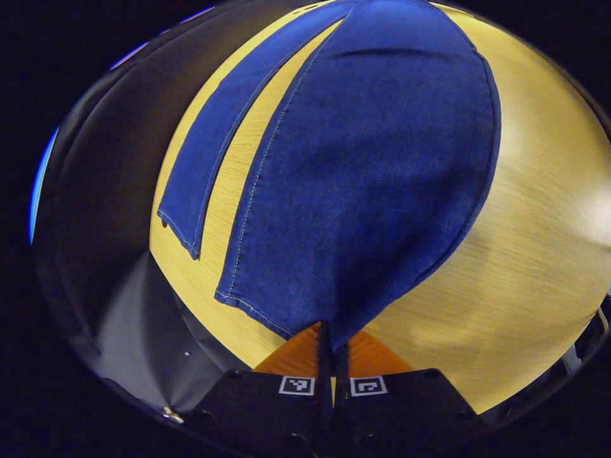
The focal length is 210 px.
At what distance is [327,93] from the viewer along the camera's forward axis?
0.436 feet

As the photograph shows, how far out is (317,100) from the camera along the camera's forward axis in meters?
0.139

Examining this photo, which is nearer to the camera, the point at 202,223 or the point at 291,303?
the point at 291,303

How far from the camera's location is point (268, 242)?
0.163 m

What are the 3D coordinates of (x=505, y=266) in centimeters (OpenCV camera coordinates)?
(11.3, 2.4, 7.2)

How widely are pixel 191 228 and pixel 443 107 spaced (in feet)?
1.026

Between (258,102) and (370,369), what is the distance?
289mm

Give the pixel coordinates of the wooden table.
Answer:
(533, 254)

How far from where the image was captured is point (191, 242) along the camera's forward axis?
26.0 cm

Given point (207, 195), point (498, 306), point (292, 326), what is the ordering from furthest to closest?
point (207, 195) → point (292, 326) → point (498, 306)

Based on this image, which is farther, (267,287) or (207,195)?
(207,195)

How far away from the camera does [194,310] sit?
0.918ft

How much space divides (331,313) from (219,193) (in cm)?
19.0

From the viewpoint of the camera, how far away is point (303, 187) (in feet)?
0.473

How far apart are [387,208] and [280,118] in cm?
13.6

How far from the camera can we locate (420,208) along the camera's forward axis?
0.098 m

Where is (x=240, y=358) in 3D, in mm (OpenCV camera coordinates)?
(-94, 193, 211)

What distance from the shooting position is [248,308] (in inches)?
7.00
